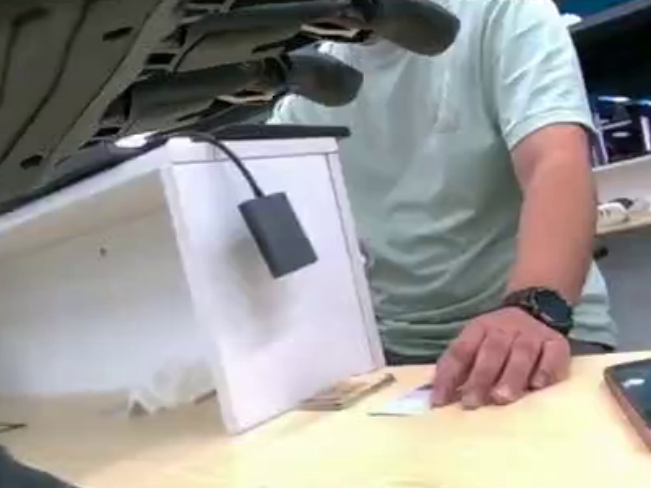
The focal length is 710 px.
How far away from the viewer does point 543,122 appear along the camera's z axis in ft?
2.592

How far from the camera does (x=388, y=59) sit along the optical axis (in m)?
0.930

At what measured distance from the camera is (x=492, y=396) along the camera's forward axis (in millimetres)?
517

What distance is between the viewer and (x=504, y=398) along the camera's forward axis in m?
0.509

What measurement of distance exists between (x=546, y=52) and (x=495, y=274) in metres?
0.280

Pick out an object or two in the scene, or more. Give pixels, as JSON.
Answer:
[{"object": "card", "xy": [411, 402]}]

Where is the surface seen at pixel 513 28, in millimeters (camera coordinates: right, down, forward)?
(225, -257, 833)

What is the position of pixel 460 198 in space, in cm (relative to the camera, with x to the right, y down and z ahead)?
(17.5, -5.8, 90.0)

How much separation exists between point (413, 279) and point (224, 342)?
1.300ft

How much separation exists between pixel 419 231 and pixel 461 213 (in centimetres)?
6.3

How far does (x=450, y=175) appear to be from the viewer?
0.900m

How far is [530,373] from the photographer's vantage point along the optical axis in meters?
0.527

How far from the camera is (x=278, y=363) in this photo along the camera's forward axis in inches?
24.82

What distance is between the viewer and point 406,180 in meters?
0.942
